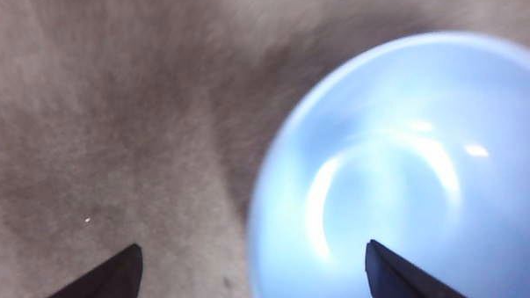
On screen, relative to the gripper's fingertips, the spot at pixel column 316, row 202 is higher.
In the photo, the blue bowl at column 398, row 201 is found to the right of the gripper.
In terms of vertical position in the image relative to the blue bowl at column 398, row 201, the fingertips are further down.
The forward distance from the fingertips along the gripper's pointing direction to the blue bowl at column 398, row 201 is 5cm.
